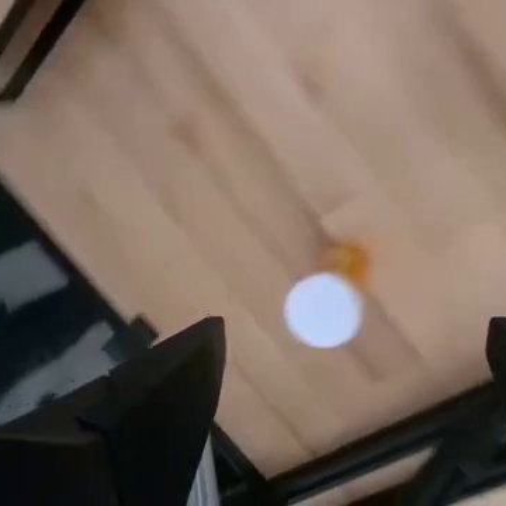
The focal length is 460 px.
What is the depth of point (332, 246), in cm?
31.6
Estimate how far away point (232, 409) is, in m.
0.391
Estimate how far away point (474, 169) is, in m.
0.276
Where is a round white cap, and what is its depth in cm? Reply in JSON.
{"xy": [323, 302], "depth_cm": 25.7}
